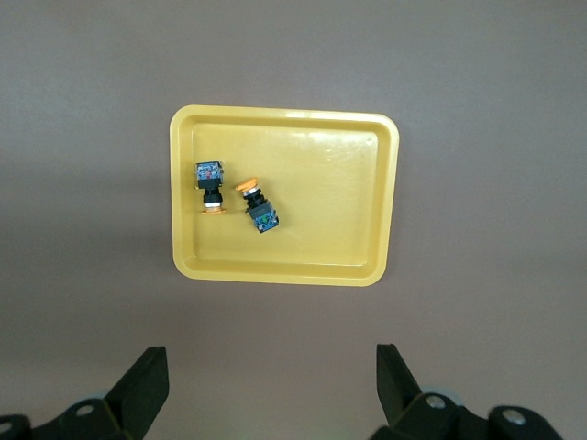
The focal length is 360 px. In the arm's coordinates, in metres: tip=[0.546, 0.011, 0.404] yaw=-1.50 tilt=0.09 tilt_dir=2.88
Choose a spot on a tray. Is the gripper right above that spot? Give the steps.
Tray: pixel (323, 165)
Spot straight below the gripper: (293, 207)
Error right in the image: about 0.046 m
Error up in the image: about 0.066 m
Image right, in the arm's axes = (cos(yaw), sin(yaw)) = (cos(-1.50), sin(-1.50)) = (0.071, -0.997)
Image up, in the arm's axes = (-sin(yaw), cos(yaw)) = (0.997, 0.071)
Move = error right * image right + error up * image up = 0.046 * (0.071, -0.997) + 0.066 * (0.997, 0.071) = (0.069, -0.041) m
New position = tip + move = (0.546, 0.011) + (0.069, -0.041) = (0.615, -0.030) m
Length of the move = sqrt(0.069^2 + (-0.041)^2) = 0.080 m
Lined up (within 0.02 m)? 0.080 >= 0.02, so no
